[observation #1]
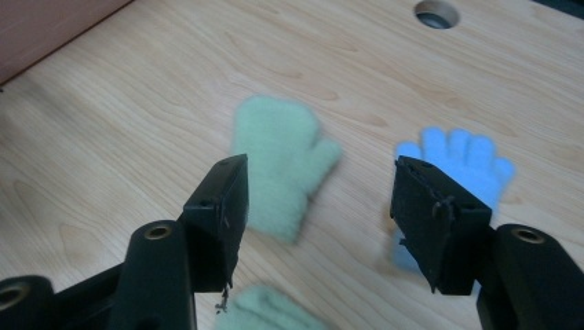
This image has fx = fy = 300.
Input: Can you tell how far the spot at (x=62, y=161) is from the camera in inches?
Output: 9.6 inches
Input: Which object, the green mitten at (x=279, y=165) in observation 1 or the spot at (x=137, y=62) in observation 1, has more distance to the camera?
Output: The spot at (x=137, y=62) in observation 1
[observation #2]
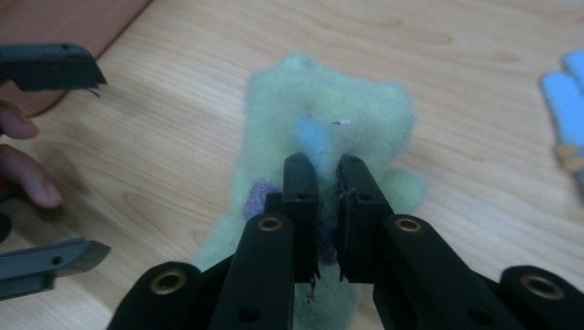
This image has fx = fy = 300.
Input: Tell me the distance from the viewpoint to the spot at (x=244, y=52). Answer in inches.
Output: 9.7 inches
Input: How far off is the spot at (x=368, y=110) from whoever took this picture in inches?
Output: 5.1 inches
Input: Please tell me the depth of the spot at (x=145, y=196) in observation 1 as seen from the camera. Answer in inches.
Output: 9.1 inches
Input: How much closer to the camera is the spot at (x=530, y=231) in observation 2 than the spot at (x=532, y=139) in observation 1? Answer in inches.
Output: 3.0 inches
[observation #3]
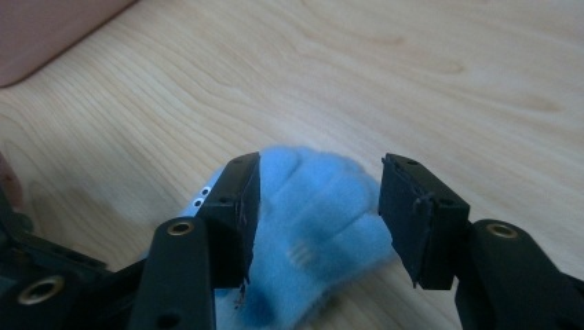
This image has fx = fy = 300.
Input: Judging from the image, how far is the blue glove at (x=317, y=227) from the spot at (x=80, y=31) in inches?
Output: 10.1 inches
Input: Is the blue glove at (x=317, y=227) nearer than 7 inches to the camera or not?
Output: Yes
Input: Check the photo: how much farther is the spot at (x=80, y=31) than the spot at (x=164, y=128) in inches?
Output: 2.1 inches
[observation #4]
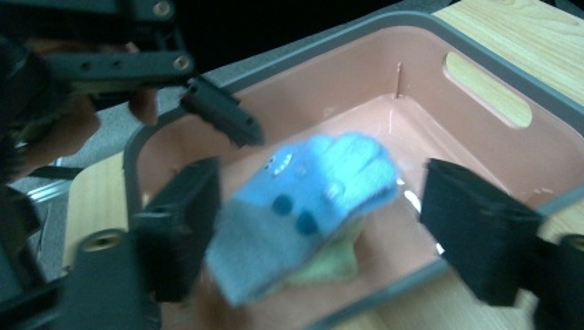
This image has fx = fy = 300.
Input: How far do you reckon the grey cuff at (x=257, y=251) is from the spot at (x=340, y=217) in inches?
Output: 2.0 inches
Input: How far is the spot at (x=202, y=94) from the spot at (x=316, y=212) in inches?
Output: 3.7 inches
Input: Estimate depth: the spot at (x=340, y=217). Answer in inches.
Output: 7.0 inches
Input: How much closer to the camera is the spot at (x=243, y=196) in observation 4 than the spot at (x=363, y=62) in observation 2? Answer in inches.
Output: 1.2 inches
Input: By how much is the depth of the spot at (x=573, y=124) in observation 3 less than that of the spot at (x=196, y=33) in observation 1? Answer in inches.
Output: 6.3 inches
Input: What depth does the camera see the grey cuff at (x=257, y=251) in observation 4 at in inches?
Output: 6.8 inches
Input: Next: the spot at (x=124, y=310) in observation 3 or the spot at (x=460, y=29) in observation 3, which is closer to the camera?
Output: The spot at (x=124, y=310) in observation 3
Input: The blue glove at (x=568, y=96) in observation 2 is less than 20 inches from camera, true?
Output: Yes
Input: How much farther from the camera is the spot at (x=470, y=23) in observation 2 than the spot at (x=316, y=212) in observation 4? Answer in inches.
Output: 2.5 inches
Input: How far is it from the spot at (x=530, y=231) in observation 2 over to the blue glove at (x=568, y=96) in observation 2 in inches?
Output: 4.0 inches
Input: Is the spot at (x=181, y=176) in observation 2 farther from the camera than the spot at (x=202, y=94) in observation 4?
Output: Yes
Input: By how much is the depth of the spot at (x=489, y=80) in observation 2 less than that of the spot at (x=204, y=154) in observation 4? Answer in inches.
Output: 2.3 inches
